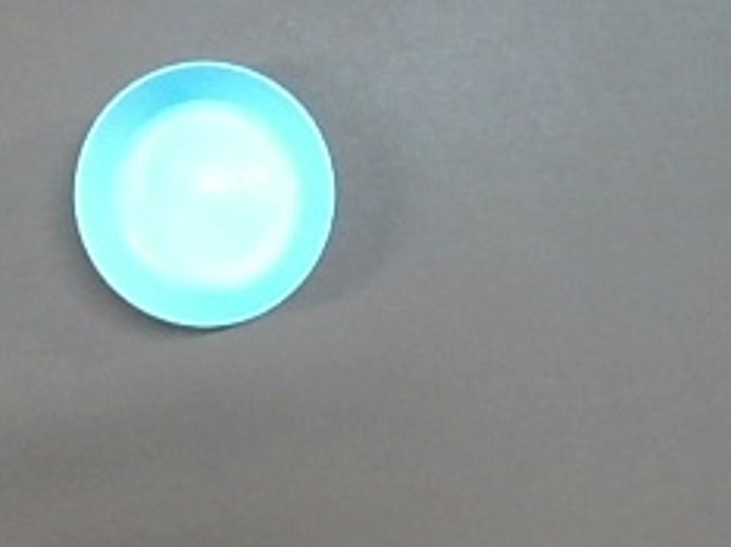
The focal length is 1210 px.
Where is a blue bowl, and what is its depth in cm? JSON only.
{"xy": [207, 176], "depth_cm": 59.2}
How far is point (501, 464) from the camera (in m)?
0.62
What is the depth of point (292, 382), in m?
0.62
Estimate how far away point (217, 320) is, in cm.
58.7
